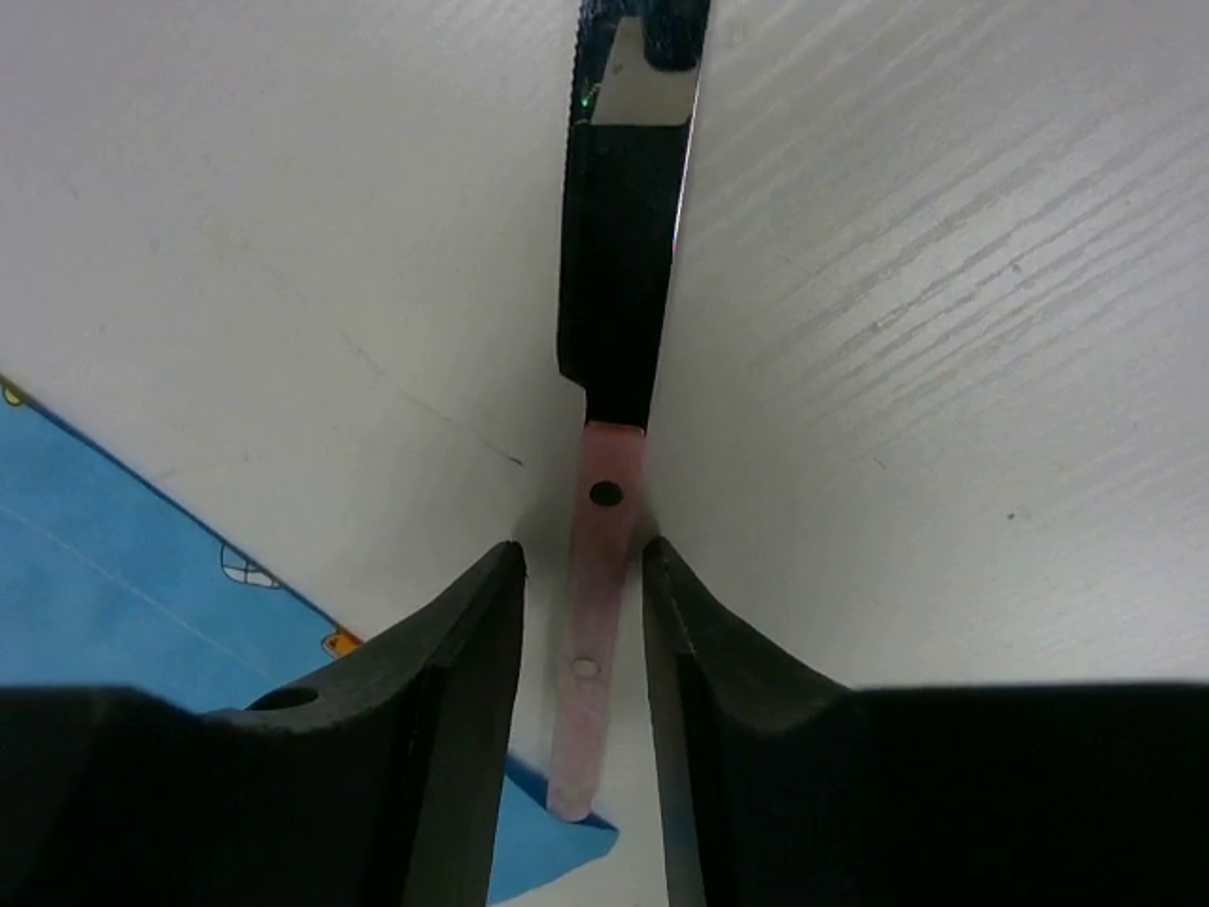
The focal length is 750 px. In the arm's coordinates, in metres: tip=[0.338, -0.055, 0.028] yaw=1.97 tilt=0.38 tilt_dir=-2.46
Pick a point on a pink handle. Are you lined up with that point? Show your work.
Pink handle: pixel (611, 452)
Spot straight below the gripper: (581, 555)
Offset right in the picture ≈ 0.006 m
Offset up in the picture ≈ 0.026 m
Picture right, in the arm's axes = (cos(yaw), sin(yaw)) = (cos(1.97), sin(1.97)) = (-0.389, 0.921)
Picture up, in the arm's axes = (-sin(yaw), cos(yaw)) = (-0.921, -0.389)
Move = offset right × picture right + offset up × picture up = 0.006 × (-0.389, 0.921) + 0.026 × (-0.921, -0.389) = (-0.026, -0.005) m
New position = tip + move = (0.338, -0.055) + (-0.026, -0.005) = (0.312, -0.060) m
Distance to move = √((-0.026)² + (-0.005)²) = 0.026 m
Lined up (within 0.02 m)? 0.026 ≥ 0.02, so no
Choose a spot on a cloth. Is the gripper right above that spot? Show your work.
Cloth: pixel (119, 590)
Spot straight below the gripper: (581, 555)
Offset right in the picture ≈ -0.104 m
Offset up in the picture ≈ -0.016 m
Picture right, in the arm's axes = (cos(yaw), sin(yaw)) = (cos(1.97), sin(1.97)) = (-0.389, 0.921)
Picture up, in the arm's axes = (-sin(yaw), cos(yaw)) = (-0.921, -0.389)
Move = offset right × picture right + offset up × picture up = -0.104 × (-0.389, 0.921) + (-0.016) × (-0.921, -0.389) = (0.055, -0.090) m
New position = tip + move = (0.338, -0.055) + (0.055, -0.090) = (0.393, -0.145) m
Distance to move = √(0.055² + (-0.090)²) = 0.105 m
Lined up (within 0.02 m)? 0.105 ≥ 0.02, so no
